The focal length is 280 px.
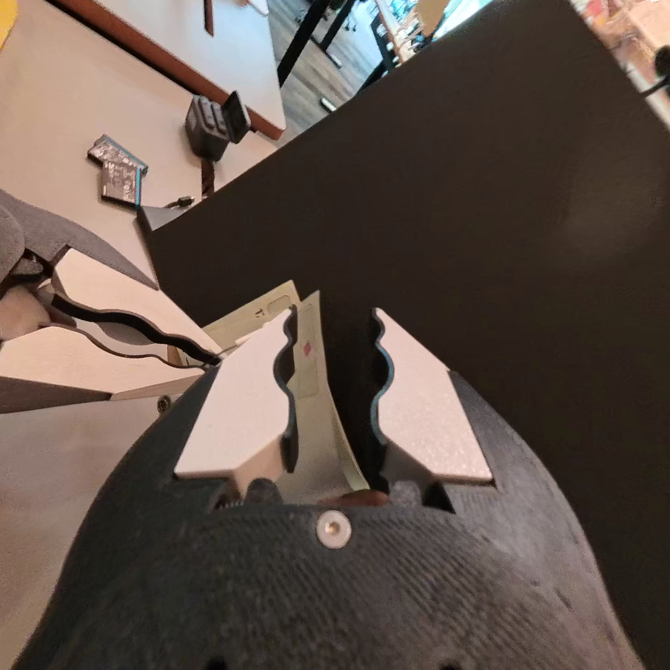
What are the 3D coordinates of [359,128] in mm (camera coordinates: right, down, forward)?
(15, -127, 174)

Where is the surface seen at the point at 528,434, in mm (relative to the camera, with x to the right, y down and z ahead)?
(88, 45, 128)

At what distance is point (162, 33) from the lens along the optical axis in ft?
1.60

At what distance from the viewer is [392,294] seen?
157 mm

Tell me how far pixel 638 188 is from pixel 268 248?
0.619 feet

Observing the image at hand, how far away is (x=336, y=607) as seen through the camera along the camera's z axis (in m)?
0.04

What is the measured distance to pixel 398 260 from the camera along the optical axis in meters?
0.16

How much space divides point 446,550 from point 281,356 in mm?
70

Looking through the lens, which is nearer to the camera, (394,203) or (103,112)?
(394,203)

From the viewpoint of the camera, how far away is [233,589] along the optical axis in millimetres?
43

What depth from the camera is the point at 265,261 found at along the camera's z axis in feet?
0.62

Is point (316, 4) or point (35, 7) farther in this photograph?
point (316, 4)

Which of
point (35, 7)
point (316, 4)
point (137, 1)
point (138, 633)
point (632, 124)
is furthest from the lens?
point (316, 4)

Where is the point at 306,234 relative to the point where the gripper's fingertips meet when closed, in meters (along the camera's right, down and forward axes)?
(-0.018, -0.050, 0.028)

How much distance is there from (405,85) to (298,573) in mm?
225

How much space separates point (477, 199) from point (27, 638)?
417mm

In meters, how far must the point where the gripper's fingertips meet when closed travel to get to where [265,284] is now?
0.06

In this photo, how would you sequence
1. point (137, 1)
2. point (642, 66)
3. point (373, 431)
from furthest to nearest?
point (642, 66)
point (137, 1)
point (373, 431)

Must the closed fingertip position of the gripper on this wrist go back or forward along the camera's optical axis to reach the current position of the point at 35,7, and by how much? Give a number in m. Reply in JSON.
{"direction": "forward", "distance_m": 0.230}

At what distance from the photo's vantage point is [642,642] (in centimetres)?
10.9

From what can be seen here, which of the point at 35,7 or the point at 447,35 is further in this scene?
the point at 35,7

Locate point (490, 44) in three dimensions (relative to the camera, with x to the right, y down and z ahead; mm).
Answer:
(82, -154, 149)

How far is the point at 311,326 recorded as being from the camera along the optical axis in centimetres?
17.2

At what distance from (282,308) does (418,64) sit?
16.3cm

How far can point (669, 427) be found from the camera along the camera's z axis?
111 mm

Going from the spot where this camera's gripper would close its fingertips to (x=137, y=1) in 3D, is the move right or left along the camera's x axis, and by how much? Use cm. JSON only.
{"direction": "left", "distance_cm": 33.3}

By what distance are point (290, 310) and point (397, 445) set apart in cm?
7.9
